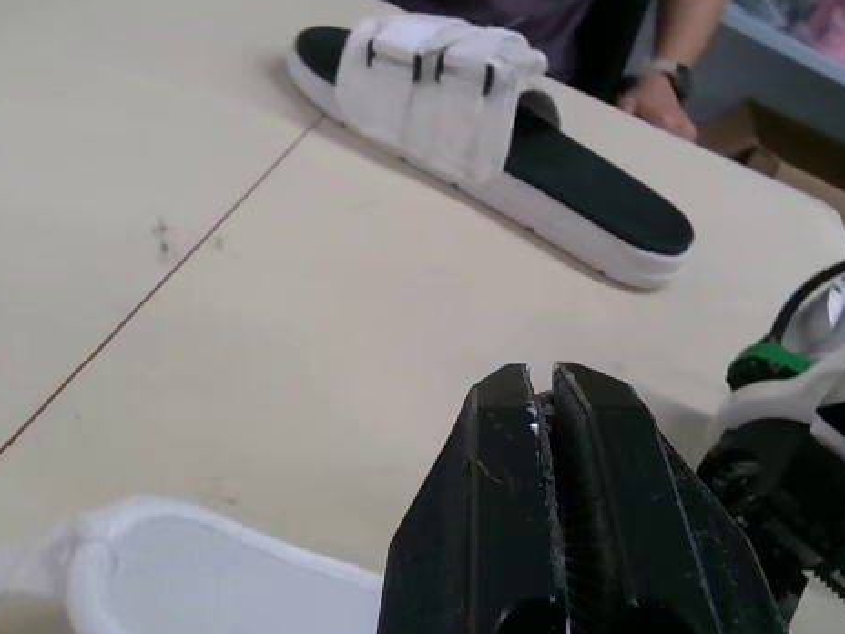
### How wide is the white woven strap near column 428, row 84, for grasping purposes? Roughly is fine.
0.10 meters

